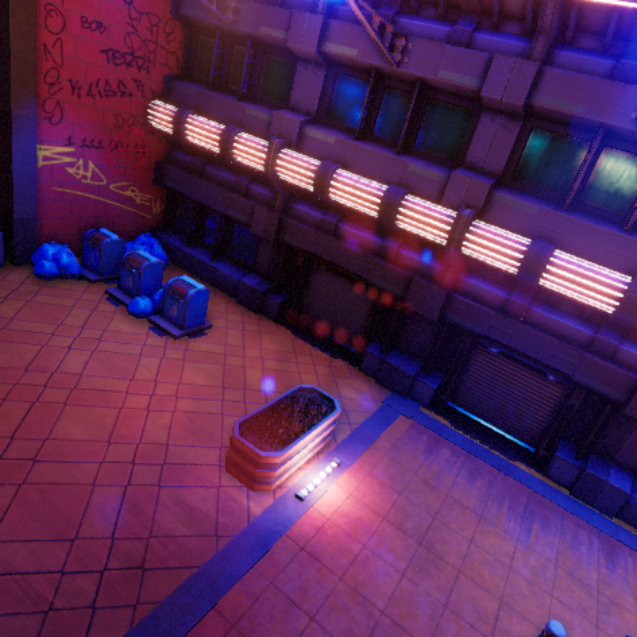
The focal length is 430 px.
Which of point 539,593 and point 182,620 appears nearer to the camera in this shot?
point 182,620

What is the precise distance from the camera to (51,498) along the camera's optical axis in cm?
640

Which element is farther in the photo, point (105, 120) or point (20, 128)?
point (105, 120)

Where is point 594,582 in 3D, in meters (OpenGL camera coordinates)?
(4.75, -4.52, -7.04)

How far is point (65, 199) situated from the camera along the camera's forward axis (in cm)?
1237

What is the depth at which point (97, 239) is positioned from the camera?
12.3 m

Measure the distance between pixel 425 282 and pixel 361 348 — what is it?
2837 millimetres

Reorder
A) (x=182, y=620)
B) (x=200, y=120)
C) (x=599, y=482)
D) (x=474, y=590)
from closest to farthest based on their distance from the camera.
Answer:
(x=182, y=620), (x=474, y=590), (x=599, y=482), (x=200, y=120)

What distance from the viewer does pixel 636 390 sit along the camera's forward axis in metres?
7.83

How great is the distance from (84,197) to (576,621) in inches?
577

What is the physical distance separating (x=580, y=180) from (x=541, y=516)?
6577 millimetres

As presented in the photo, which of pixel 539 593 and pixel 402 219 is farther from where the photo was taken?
pixel 402 219

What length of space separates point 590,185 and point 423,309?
4.26 m

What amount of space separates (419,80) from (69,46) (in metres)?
8.36

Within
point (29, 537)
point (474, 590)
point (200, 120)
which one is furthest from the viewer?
point (200, 120)

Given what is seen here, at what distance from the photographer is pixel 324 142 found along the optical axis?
10.5 meters

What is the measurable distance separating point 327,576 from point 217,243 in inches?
402

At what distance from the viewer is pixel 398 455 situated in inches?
347

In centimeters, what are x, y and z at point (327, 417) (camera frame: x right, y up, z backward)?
(20, -182, -800)

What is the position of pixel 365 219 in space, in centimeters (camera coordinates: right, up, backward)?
(123, 253, -1088)

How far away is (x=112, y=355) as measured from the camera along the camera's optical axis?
9582mm

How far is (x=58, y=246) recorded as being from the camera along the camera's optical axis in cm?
1218

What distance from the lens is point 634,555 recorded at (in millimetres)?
7780
